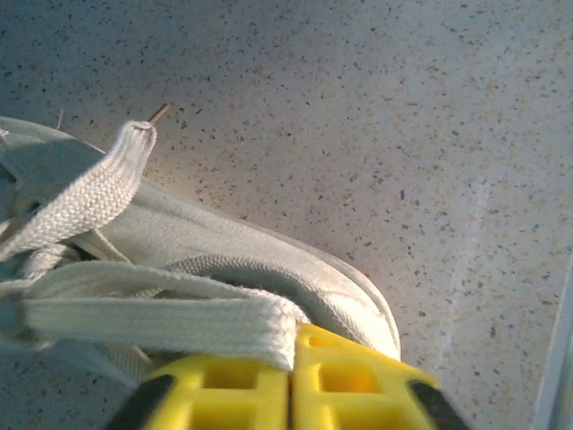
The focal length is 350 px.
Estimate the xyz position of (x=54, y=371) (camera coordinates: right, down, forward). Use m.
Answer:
(-0.122, 0.082, 0.181)

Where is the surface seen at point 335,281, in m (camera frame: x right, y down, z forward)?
(0.017, 0.024, 0.124)

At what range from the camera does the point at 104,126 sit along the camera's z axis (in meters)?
0.202

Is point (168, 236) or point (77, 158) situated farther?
point (77, 158)

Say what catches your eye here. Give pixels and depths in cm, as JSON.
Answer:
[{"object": "sneaker", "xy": [269, 260], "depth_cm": 11.8}, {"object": "beige table", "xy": [403, 134], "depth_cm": 19.9}]

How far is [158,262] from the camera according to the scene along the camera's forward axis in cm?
11.4

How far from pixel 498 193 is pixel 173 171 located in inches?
7.21

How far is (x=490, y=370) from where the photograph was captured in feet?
0.586

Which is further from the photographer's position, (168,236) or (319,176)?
(319,176)

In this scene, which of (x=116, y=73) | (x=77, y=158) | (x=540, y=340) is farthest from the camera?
(x=116, y=73)

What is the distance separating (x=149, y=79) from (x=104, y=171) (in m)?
0.110

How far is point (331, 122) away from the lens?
7.92 inches

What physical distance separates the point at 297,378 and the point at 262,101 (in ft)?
0.560

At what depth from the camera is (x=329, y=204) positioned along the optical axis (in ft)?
0.635

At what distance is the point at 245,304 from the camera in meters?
0.076

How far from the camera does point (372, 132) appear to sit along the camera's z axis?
200 mm

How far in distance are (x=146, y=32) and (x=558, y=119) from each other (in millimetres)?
250

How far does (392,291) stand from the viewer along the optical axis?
0.186m
